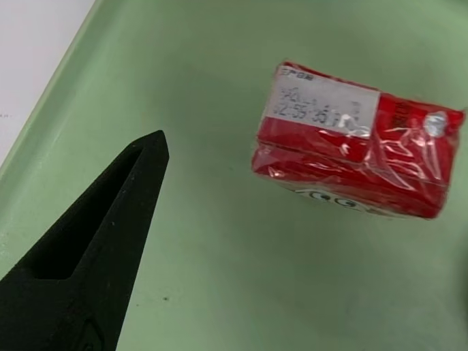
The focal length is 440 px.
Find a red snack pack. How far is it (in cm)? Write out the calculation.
Location: (356, 144)
Opposite edges: (262, 118), (450, 172)
Size in the image = √((450 − 262)² + (172 − 118)²) = 196 px
True size ≈ 4.5 cm
Distance from the camera = focal length × true size / size in the image = 440 × 4.5 / 196 = 10.1 cm
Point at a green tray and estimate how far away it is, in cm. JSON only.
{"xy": [304, 298], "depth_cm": 19.2}
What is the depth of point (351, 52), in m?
0.191
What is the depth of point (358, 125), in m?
0.099
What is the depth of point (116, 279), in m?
0.085
